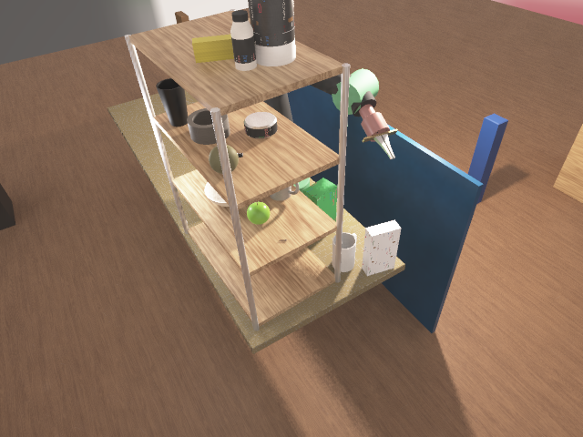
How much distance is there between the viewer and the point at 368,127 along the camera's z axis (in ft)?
4.28

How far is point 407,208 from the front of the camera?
1.63m

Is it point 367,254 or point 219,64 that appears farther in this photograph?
point 367,254

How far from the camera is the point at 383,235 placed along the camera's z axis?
3.960ft

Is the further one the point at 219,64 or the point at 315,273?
the point at 315,273

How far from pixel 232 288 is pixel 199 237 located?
267 millimetres

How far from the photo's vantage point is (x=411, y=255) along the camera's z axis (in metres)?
1.74

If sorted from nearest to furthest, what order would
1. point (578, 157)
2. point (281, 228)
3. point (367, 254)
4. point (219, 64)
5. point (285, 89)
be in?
point (285, 89) < point (219, 64) < point (281, 228) < point (367, 254) < point (578, 157)

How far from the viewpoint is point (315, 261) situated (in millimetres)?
1347

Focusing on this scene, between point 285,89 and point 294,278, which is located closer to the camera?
point 285,89

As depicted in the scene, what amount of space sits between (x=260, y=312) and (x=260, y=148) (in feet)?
1.57

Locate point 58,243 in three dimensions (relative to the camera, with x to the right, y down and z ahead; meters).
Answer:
(-1.311, 0.141, 2.365)

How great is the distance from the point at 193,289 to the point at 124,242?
0.57 meters

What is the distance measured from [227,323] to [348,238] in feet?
2.86

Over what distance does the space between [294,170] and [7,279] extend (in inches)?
77.57

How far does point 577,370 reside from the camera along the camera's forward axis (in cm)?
168.0

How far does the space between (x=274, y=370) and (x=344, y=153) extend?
1.11 metres

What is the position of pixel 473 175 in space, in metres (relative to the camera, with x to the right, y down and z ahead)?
(1.006, -0.240, 2.325)

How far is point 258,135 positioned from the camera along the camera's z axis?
41.73 inches

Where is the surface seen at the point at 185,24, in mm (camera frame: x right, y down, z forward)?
(-273, -500, 1080)

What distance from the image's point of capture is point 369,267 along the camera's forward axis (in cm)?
128.4

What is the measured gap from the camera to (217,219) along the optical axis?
1.19 metres

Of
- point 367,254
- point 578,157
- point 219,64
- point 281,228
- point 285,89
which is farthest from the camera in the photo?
point 578,157
